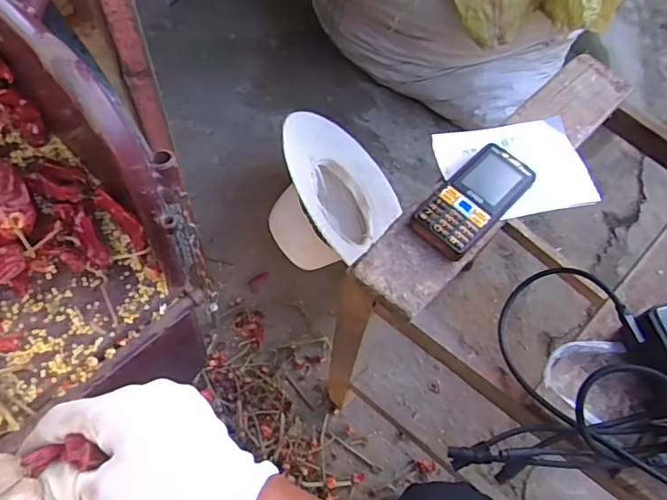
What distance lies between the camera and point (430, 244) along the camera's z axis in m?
0.475

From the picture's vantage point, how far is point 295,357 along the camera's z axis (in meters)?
0.863

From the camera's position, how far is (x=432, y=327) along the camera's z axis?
46.5cm

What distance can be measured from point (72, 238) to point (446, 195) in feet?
1.137

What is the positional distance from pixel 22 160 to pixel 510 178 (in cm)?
48.7

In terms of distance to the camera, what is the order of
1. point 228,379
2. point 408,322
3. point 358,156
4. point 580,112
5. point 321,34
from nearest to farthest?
point 408,322 → point 580,112 → point 228,379 → point 358,156 → point 321,34

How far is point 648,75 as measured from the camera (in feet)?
3.554

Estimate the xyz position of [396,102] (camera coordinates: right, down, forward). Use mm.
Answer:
(131, -312, 1136)

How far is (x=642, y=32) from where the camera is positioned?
3.846 feet

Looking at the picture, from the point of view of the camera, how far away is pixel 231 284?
0.921m

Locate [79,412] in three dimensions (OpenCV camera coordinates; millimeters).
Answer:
(-134, 85, 280)

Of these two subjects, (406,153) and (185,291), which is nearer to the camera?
(185,291)

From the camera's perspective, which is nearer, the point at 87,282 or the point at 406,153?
the point at 87,282

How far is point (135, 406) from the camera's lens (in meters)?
0.294

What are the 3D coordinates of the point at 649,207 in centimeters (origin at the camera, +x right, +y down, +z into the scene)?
(56.5, -7.6, 97.6)

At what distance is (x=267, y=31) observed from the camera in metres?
1.237

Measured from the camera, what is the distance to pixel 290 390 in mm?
835

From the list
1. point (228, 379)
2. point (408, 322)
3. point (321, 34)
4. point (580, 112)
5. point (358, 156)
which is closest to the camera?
point (408, 322)

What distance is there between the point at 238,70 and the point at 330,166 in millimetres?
391

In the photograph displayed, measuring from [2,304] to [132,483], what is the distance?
291 mm

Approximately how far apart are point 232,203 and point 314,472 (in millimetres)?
486

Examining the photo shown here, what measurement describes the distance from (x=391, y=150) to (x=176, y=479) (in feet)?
2.927
